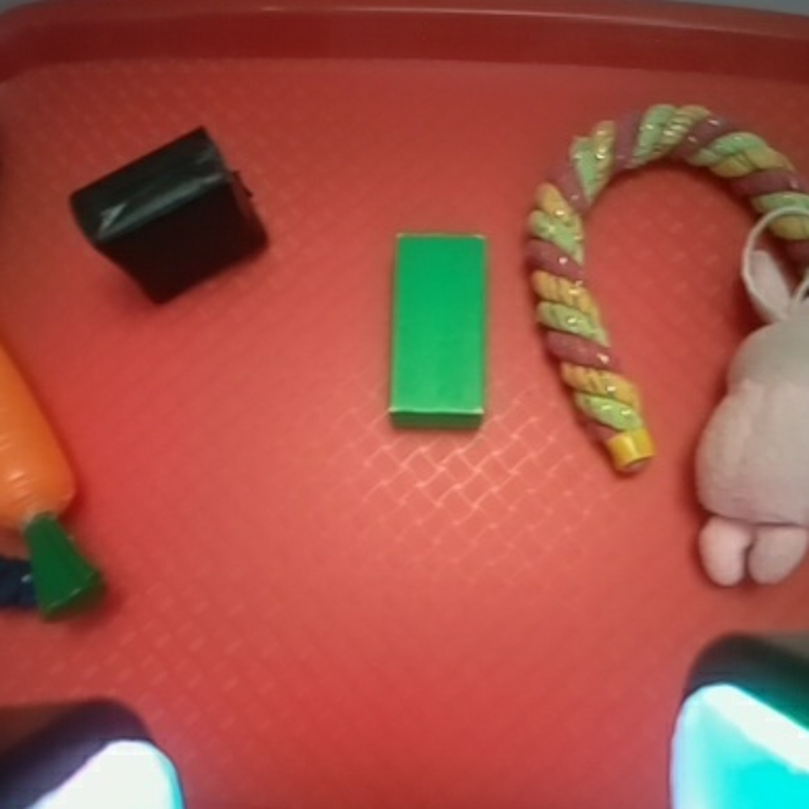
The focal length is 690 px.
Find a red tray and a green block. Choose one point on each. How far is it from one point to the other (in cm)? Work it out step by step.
Red tray: at (404, 649), depth ≈ 20.8 cm
Green block: at (439, 302), depth ≈ 21.0 cm
Offset in the image plane ≈ 10.7 cm
Depth offset = 21.0 − 20.8 = 0.2 cm
Total distance = √(offset in the image plane² + depth offset²) = √(10.7² + 0.2²) = 10.7 cm
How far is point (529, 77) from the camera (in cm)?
24.3
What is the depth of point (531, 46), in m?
0.240
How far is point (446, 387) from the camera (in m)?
0.205
